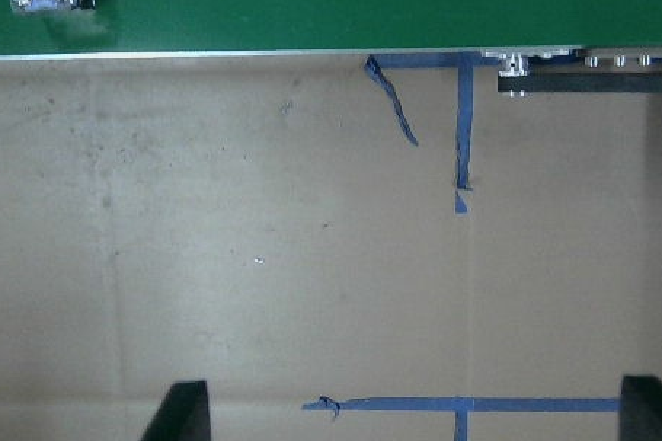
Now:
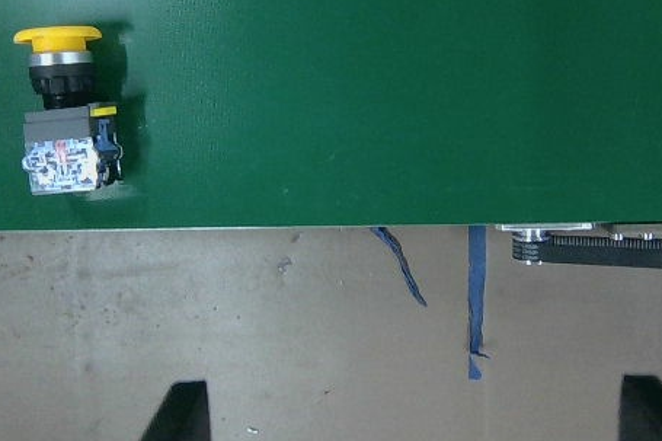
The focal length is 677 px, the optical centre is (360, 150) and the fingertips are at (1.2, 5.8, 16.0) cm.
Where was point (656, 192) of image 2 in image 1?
[628, 17]
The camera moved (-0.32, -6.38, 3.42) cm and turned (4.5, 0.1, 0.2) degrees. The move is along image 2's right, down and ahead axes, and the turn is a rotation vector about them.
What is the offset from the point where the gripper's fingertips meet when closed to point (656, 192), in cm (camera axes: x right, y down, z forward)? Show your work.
Same point in image 1: (628, 17)
Lens distortion: small
Corrected for the turn = (628, 17) rotated by (-4.5, -0.1, -0.2) degrees = (623, 71)
Shift in y = 71 - 192 = -121 px
Pixels from centre = 71 - 150 = -79 px
Depth = (focal length * move down - pixels from centre * move ahead) / shift = (677 * (-6.38) - (-79) * 3.42) / (-121) = (-4319.26 - (-270.18)) / (-121) = -4049.08 / (-121) = 33.5 cm
Right of the camera = (x - centre x) * depth / focal length = (656 - 360) * 33.5 / 677 = 14.6 cm
Down from the camera = (y - centre y) * depth / focal length = (192 - 150) * 33.5 / 677 = 2.1 cm
Offset = (right, down, depth) - fingertips = (14.6, 2.1, 33.5) - (1.2, 5.8, 16.0) = (13.4, -3.7, 17.5) cm
Between the fingers? no
